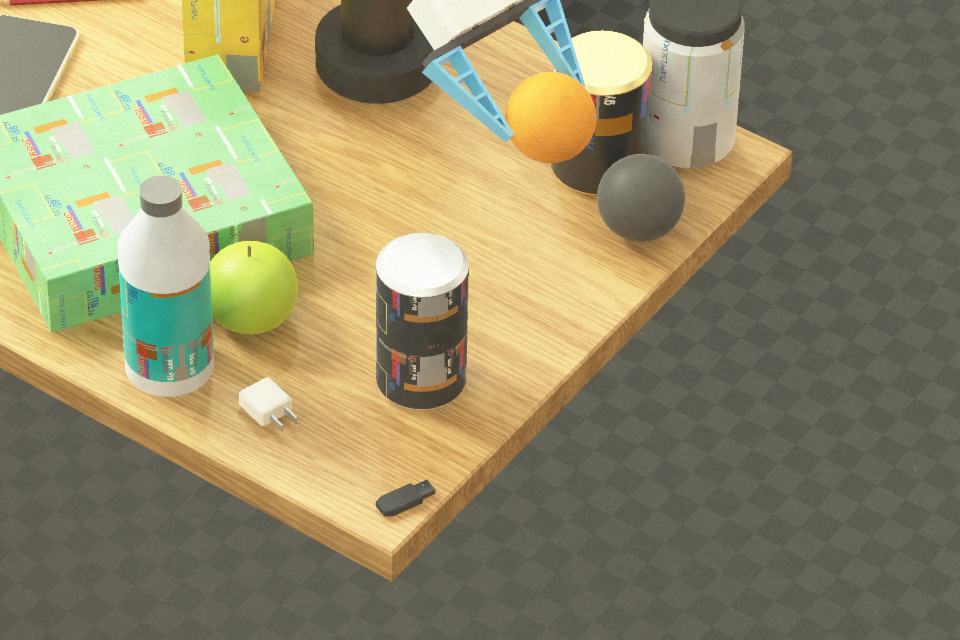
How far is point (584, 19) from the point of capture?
451.8 centimetres

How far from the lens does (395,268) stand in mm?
2793

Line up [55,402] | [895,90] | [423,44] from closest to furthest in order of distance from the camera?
[423,44] → [55,402] → [895,90]

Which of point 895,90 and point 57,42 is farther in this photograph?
point 895,90

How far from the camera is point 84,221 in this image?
115.04 inches

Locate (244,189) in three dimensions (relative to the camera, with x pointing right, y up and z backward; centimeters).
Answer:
(-17.6, 9.8, -295.1)

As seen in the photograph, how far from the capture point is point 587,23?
451.3 cm

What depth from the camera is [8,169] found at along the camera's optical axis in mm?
2962

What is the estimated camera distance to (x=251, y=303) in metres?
2.873

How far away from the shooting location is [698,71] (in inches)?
117.35

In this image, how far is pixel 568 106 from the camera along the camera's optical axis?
9.123 feet

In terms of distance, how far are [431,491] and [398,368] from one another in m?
0.097

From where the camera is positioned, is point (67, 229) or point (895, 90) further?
point (895, 90)

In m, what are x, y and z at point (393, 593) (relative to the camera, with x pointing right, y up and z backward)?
(-0.085, -0.269, -3.882)

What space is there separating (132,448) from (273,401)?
46.90 inches

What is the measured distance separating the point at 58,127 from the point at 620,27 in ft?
5.243

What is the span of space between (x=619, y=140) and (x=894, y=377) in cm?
118.2
